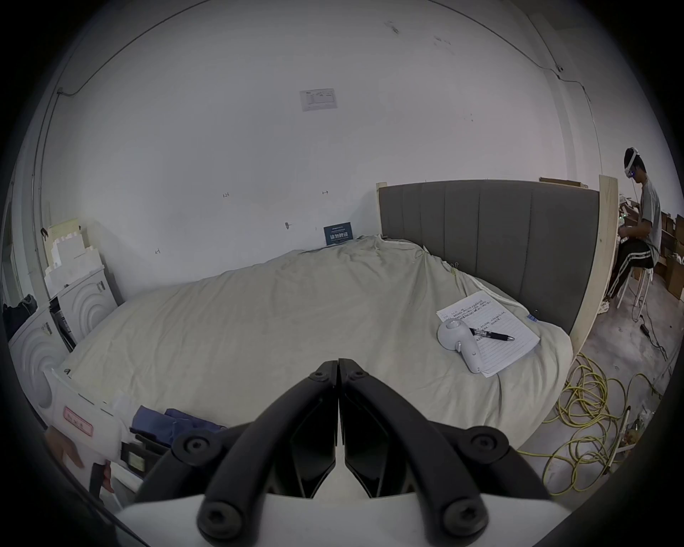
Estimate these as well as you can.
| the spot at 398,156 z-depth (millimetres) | 1199 |
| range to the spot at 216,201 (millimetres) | 1051 |
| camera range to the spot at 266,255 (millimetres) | 1236 |
